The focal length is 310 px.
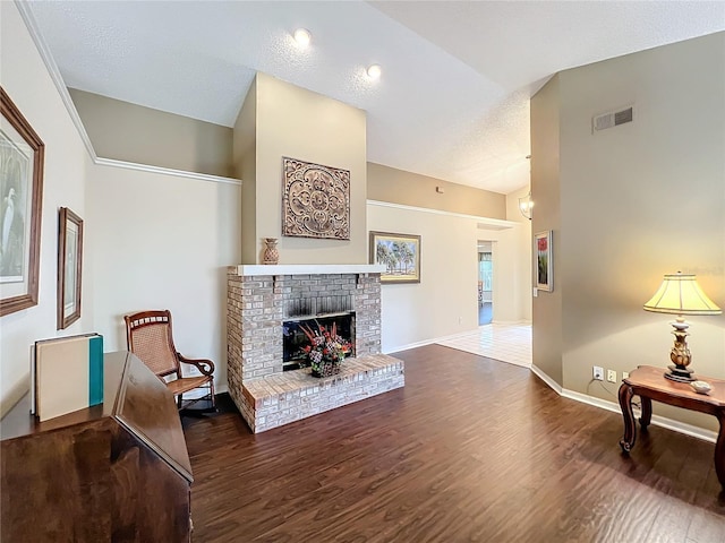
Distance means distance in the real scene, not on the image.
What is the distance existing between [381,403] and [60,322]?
2.89m

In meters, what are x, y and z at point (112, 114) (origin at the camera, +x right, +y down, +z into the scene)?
(-2.90, -1.82, 3.59)

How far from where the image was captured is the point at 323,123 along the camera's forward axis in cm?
393

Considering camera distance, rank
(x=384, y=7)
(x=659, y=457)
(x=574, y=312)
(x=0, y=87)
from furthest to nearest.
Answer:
(x=574, y=312) > (x=384, y=7) > (x=659, y=457) > (x=0, y=87)

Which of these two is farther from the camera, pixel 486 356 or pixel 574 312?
pixel 486 356

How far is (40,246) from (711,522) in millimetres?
4145

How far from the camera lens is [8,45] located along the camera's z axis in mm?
1298

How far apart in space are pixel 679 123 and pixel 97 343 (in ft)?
15.0

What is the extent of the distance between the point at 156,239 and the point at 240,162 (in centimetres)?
139

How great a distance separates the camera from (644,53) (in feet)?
9.96

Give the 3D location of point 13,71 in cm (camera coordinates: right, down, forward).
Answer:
(-153, -88, 135)

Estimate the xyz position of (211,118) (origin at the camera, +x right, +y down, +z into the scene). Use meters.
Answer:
(-2.02, -2.05, 4.12)

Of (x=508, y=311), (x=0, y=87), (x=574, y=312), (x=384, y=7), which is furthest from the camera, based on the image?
(x=508, y=311)

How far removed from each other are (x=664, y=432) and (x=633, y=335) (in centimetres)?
88

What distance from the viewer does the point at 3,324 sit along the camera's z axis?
4.20ft

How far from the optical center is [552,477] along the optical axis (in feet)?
7.32

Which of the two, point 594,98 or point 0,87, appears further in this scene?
point 594,98

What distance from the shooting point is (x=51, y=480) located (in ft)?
2.91

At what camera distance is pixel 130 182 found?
3354 millimetres

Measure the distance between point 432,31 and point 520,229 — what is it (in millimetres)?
6243

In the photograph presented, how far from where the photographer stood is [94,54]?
3057mm

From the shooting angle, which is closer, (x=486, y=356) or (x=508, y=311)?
(x=486, y=356)

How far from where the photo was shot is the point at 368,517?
1.89m
